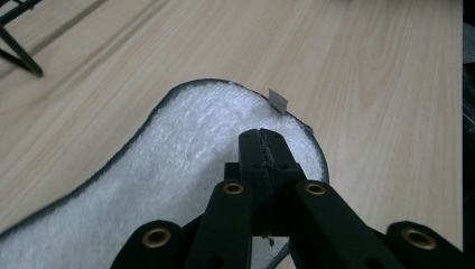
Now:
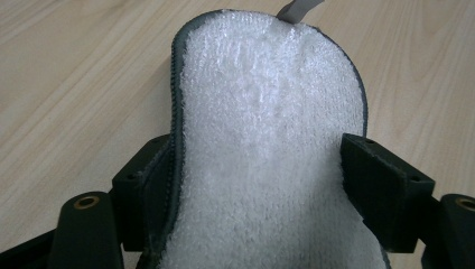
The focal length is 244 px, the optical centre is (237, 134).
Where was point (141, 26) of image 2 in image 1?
[66, 120]
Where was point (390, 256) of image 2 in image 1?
out of view
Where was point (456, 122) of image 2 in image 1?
[393, 200]
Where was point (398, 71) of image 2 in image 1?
[336, 148]
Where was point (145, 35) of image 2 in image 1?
[69, 130]
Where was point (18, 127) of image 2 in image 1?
out of view
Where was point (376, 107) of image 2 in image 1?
hidden
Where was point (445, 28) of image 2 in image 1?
[380, 98]
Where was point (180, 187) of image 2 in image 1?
out of view
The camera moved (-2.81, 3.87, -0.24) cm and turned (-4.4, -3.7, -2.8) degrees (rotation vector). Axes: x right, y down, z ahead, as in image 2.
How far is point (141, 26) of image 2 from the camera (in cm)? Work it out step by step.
Same point in image 1: (66, 120)
Lens distortion: small
Without the rotation = (66, 120) rotated by (4.4, 3.7, 2.8) degrees = (88, 94)
Disparity in y = 94 - 26 = 68 px
Pixels from centre = 94 - 134 = -40 px
Depth = (focal length * move down - pixels from centre * move ahead) / disparity = (244 * 3.87 - (-40) * (-0.24)) / 68 = (944.28 - 9.6) / 68 = 934.68 / 68 = 13.7 cm
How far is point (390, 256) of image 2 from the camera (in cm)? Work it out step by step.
Same point in image 1: out of view, so can't triangulate
Depth ~ 9.2 cm
